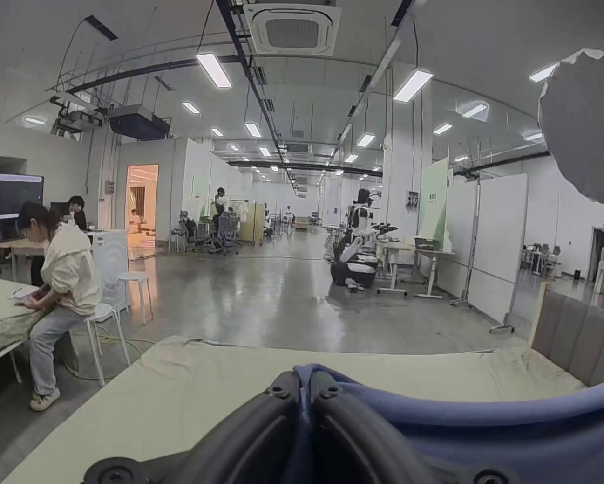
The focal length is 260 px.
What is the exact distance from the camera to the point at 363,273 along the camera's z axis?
13.239 ft

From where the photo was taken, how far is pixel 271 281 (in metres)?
4.321

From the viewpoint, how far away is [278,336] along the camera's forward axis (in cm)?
229.5

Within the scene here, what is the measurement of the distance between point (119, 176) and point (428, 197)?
8000 mm

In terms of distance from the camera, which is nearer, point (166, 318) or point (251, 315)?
point (166, 318)

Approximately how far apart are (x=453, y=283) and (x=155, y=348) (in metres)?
4.018

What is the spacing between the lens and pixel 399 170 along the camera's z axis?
5995mm

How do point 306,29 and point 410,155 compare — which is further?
point 410,155

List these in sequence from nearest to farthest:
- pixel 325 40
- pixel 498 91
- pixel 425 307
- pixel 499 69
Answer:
1. pixel 325 40
2. pixel 425 307
3. pixel 499 69
4. pixel 498 91

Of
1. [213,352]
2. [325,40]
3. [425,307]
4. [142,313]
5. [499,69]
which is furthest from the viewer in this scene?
[499,69]

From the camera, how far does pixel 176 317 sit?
2465mm

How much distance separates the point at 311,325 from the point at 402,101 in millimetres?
4468

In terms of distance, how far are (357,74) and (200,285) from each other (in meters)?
6.697

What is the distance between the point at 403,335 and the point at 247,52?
16.811ft

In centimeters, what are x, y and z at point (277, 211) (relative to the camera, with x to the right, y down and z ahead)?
(-75.6, -94.4, 821.9)

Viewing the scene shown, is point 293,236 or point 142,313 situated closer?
point 142,313

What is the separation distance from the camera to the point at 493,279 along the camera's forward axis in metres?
2.713

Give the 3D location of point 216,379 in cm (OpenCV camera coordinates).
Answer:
(-31.2, 49.1, 83.5)

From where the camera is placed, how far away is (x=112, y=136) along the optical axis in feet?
19.820

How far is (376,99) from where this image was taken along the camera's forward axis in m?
6.886

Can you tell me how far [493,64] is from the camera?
430.4 cm

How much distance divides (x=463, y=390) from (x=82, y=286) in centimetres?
188.1

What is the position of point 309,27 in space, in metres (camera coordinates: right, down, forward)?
(0.082, -2.495, 2.429)
